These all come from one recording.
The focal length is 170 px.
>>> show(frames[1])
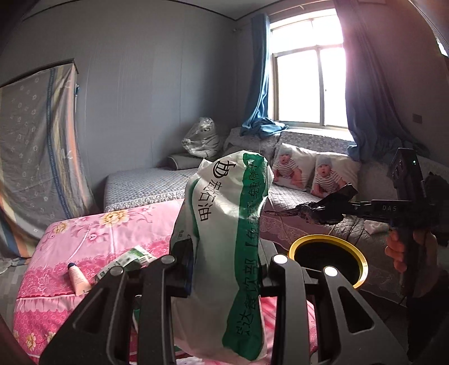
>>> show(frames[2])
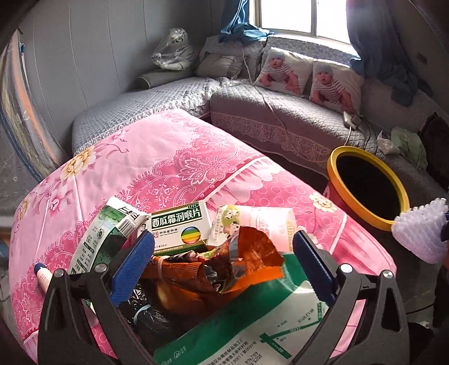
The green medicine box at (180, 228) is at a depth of 19.5 centimetres.
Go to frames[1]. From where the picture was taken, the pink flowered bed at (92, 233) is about 45.3 centimetres away.
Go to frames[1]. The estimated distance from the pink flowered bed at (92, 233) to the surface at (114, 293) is 59.3 centimetres.
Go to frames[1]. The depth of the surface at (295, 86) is 186.5 centimetres.
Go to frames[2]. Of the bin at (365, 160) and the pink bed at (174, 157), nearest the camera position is the pink bed.
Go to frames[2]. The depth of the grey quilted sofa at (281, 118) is 81.8 centimetres.
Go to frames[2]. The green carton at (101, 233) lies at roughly 16.6 centimetres from the camera.
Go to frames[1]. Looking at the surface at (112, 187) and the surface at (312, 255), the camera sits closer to the surface at (312, 255).
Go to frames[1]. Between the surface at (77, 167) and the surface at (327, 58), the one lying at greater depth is the surface at (327, 58).
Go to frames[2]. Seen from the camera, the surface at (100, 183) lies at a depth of 28.7 centimetres.
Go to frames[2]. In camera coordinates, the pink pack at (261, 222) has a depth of 18.3 centimetres.
